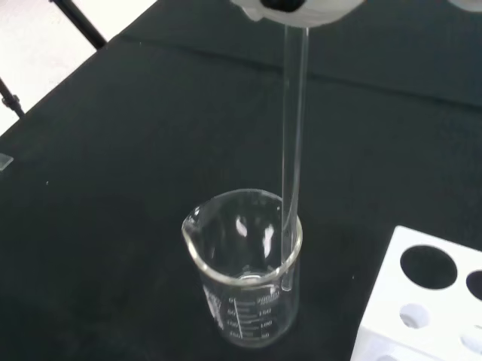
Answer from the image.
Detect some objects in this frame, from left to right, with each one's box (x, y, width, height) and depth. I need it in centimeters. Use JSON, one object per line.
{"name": "clear plastic piece", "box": [0, 153, 14, 18], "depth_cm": 47.0}
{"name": "black tripod leg", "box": [0, 78, 24, 39], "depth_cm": 107.1}
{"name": "black tripod leg", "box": [50, 0, 57, 50], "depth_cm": 60.6}
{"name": "clear glass beaker", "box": [182, 190, 121, 157], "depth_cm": 30.8}

